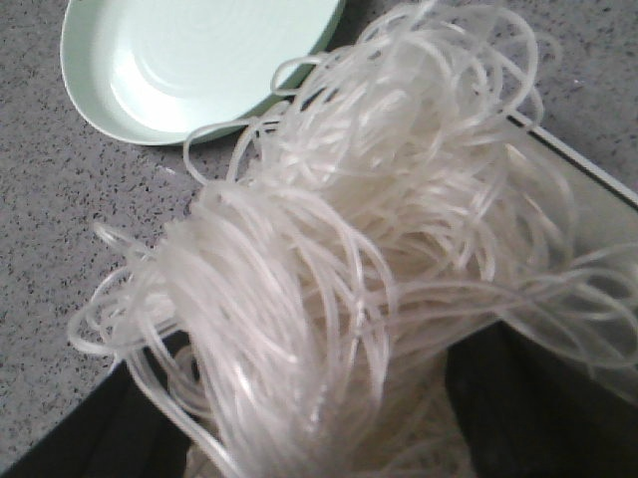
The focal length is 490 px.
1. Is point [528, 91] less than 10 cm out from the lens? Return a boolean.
false
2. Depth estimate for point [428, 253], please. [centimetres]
It's roughly 12 cm from the lens.
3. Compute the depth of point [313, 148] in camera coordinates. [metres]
Roughly 0.12 m.
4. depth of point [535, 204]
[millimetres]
It's about 142 mm away.
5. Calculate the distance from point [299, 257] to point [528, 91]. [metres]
Somewhere around 0.15 m.
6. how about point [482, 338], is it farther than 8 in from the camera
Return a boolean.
false
